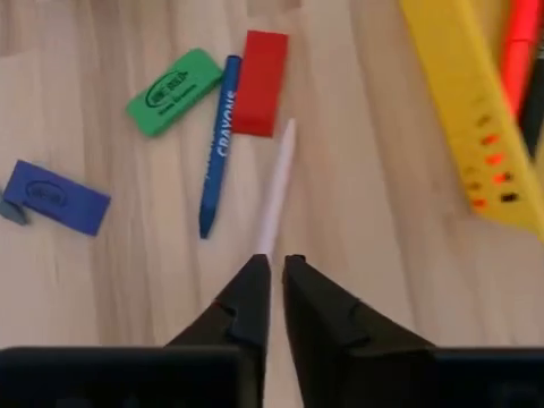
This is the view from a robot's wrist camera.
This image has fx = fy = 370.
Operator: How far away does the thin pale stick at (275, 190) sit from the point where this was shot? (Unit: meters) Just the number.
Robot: 0.178
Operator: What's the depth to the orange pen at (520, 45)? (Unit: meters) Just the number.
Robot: 0.168
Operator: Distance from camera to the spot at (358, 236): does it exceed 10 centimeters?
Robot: Yep
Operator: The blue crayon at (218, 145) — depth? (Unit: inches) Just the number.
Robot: 6.9
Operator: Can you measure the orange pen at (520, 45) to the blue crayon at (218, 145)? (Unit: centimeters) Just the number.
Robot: 14.0
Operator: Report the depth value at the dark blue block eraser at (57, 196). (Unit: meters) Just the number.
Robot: 0.175
